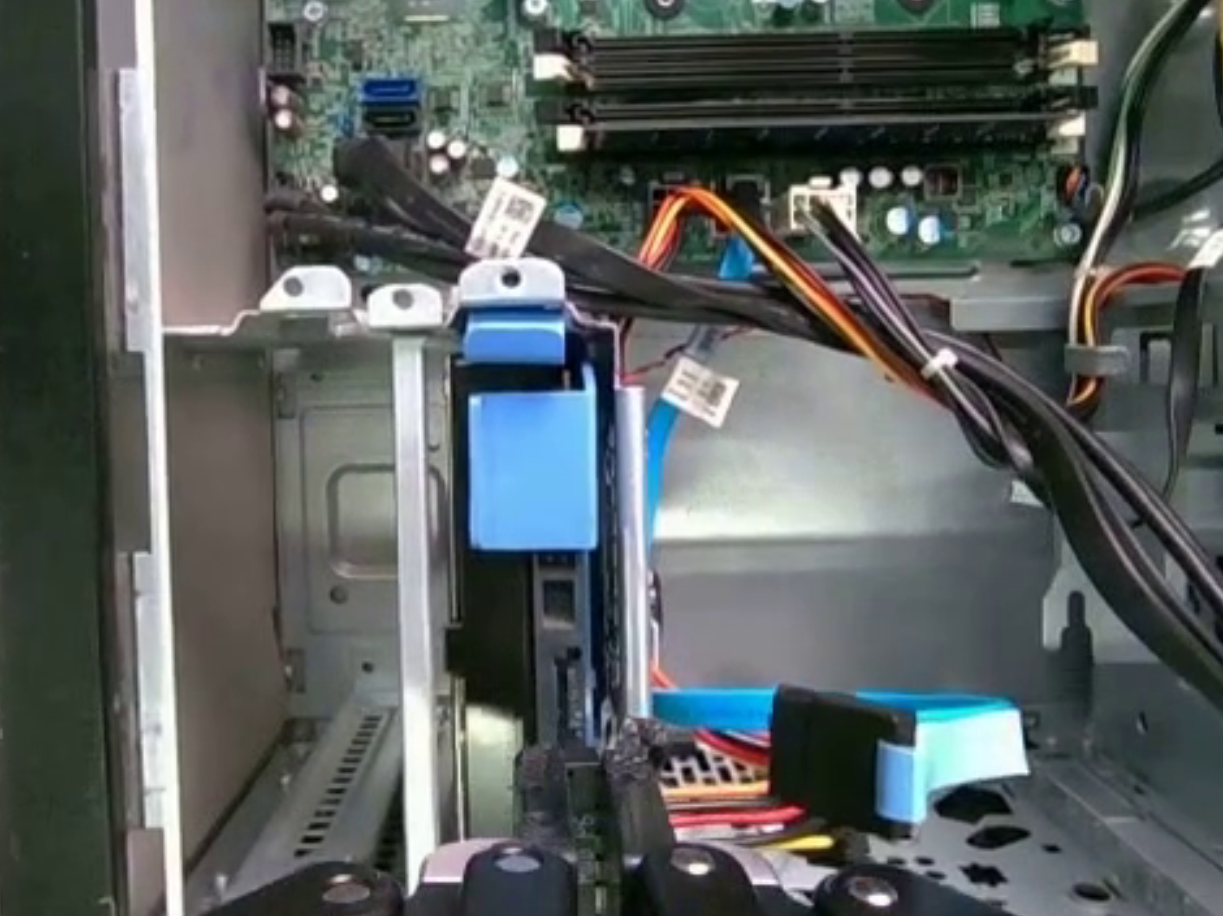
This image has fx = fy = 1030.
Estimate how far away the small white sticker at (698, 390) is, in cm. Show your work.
True size ≈ 1.8 cm
Opposite edges: (670, 376), (730, 406)
Size in pixels = √((730 - 670)² + (406 - 376)²) = 67 px
Distance = focal length · true size / size in pixels = 1030 · 1.8 / 67 = 27.7 cm
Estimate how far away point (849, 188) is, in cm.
28.3
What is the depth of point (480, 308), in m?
0.172
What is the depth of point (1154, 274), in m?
0.275
